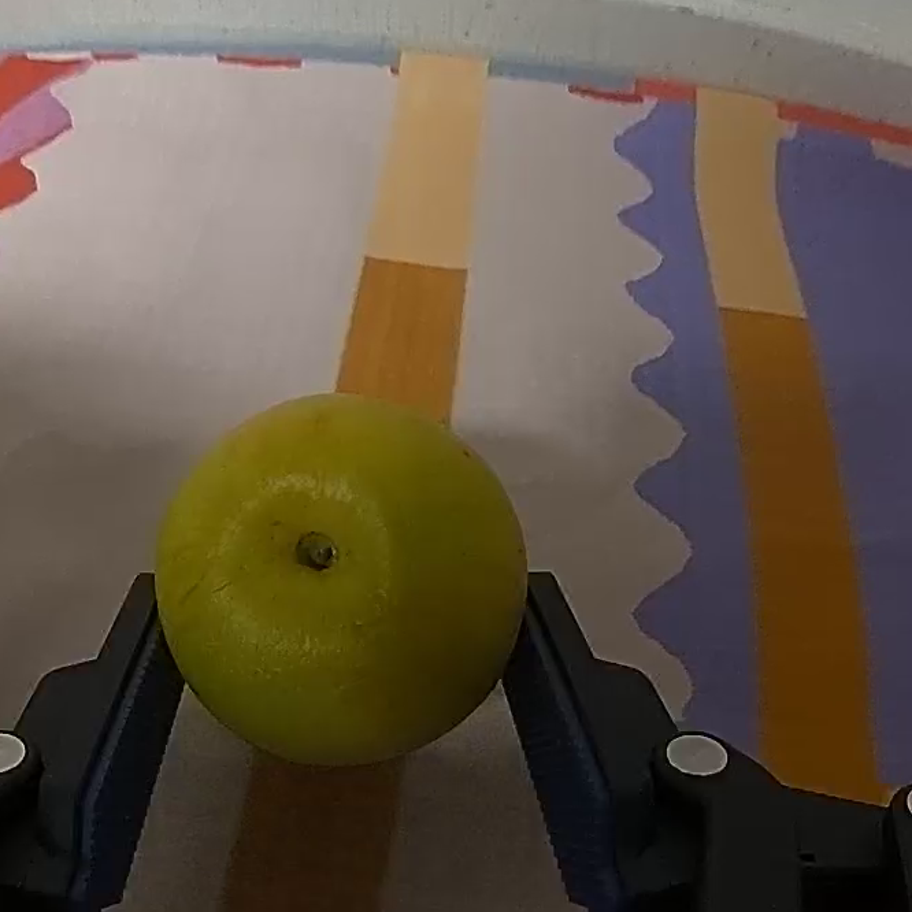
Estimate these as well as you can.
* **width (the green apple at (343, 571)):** 44mm
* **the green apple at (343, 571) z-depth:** 88mm
